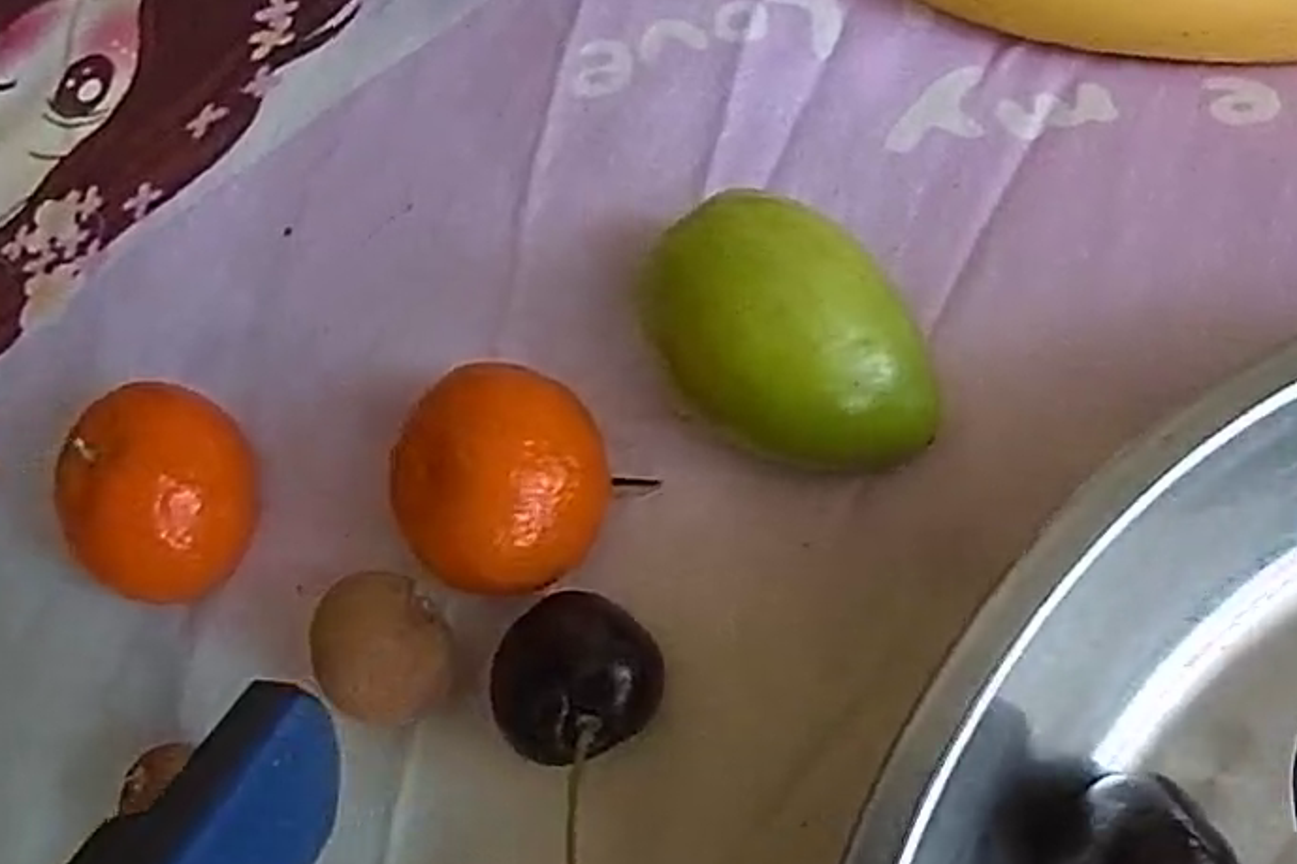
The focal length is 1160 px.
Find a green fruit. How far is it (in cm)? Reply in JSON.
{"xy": [780, 328], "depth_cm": 17.5}
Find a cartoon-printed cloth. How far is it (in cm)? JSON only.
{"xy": [57, 81], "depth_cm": 25.9}
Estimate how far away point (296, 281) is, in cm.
22.2
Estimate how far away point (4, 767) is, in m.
0.182
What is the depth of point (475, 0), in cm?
24.9
